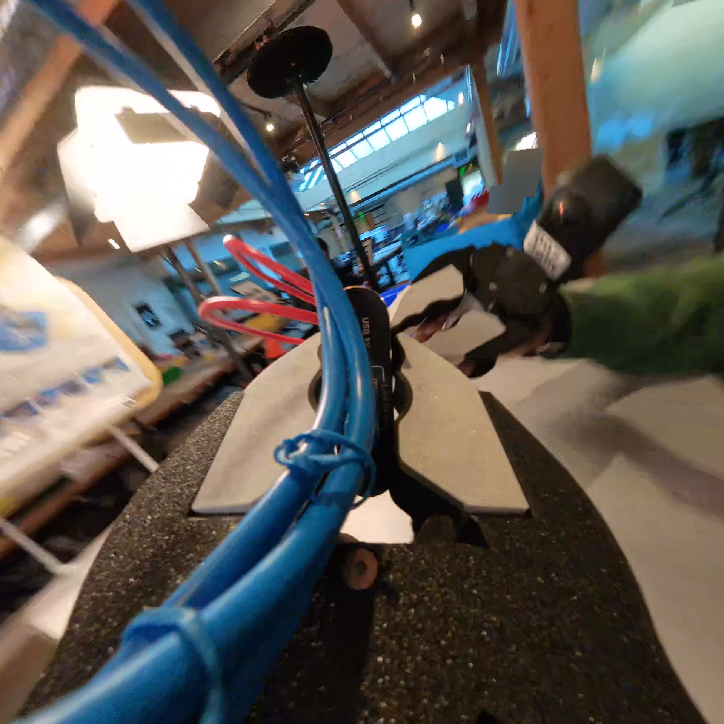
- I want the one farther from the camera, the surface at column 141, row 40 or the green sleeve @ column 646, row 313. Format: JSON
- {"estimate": "surface at column 141, row 40"}
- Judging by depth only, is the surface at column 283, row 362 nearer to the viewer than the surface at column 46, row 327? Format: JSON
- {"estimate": true}
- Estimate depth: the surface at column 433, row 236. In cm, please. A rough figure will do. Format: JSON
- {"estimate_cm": 120}
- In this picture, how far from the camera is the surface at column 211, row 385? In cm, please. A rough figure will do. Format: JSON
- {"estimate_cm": 202}
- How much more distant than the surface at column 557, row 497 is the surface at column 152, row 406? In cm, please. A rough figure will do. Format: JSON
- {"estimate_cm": 169}
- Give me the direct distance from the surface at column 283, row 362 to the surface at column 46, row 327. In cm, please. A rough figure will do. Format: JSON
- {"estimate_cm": 53}
